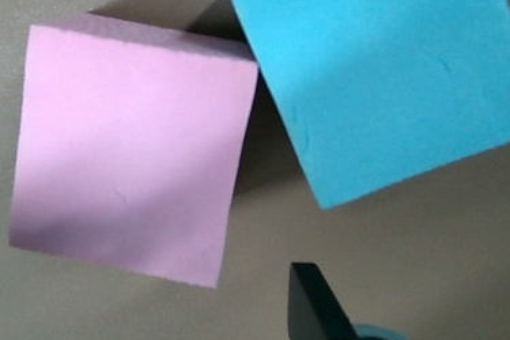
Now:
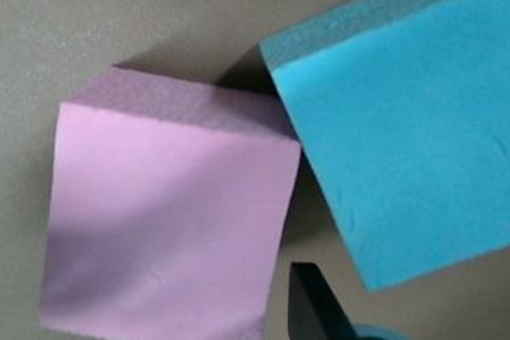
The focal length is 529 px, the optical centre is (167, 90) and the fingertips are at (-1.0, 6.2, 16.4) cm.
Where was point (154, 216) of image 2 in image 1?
[119, 137]
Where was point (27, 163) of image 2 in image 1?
[4, 109]
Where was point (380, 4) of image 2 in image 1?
out of view
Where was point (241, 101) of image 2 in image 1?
[208, 40]
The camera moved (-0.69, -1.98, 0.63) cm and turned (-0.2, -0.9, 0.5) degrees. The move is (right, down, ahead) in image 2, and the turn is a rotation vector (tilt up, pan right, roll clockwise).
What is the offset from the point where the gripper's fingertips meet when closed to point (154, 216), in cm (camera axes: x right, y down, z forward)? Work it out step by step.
In image 1: (119, 137)
Lens distortion: small
With the camera's turn undone = (119, 137) rotated by (0.2, 0.9, -0.5) degrees = (128, 135)
Shift in y = 135 - 216 = -81 px
Pixels from centre = 135 - 90 = 45 px
Depth = (focal length × move down - pixels from centre × move ahead) / shift = (529 × (-1.98) - 45 × 0.63) / (-81) = (-1047.42 - 28.35) / (-81) = -1075.77 / (-81) = 13.3 cm
Right of the camera = (x - centre x) × depth / focal length = (154 - 167) × 13.3 / 529 = -0.3 cm
Down from the camera = (y - centre y) × depth / focal length = (216 - 90) × 13.3 / 529 = 3.2 cm
From the fingertips = (right, down, depth) - fingertips = (-0.3, 3.2, 13.3) - (-1.0, 6.2, 16.4) = (0.7, -3.0, -3.1) cm
Between the fingers? no
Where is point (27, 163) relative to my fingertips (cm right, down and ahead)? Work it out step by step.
In image 1: (4, 109)
Lens distortion: small
With the camera's turn undone = (4, 109) rotated by (0.2, 0.9, -0.5) degrees = (13, 108)
Shift in y = 108 - 163 = -55 px
Pixels from centre = 108 - 90 = 18 px
Depth = (focal length × move down - pixels from centre × move ahead) / shift = (529 × (-1.98) - 18 × 0.63) / (-55) = (-1047.42 - 11.34) / (-55) = -1058.76 / (-55) = 19.3 cm
Right of the camera = (x - centre x) × depth / focal length = (27 - 167) × 19.3 / 529 = -5.1 cm
Down from the camera = (y - centre y) × depth / focal length = (163 - 90) × 19.3 / 529 = 2.7 cm
From the fingertips = (right, down, depth) - fingertips = (-5.1, 2.7, 19.3) - (-1.0, 6.2, 16.4) = (-4.1, -3.5, 2.9) cm
Between the fingers? no
